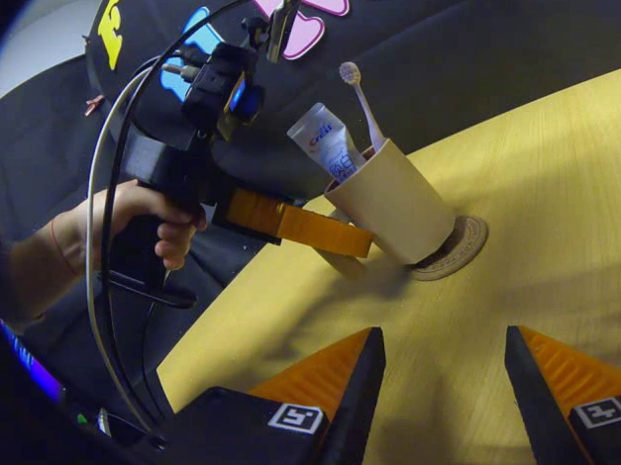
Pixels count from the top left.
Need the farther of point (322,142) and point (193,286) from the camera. Point (193,286)
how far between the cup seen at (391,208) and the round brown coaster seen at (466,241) 7.3 centimeters
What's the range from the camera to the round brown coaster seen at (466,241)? 24.6 centimeters
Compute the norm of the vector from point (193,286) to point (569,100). 131.2 centimeters
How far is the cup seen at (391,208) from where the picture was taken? 25.2 centimeters
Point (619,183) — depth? 14.8 centimeters
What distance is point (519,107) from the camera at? 41.6 centimeters
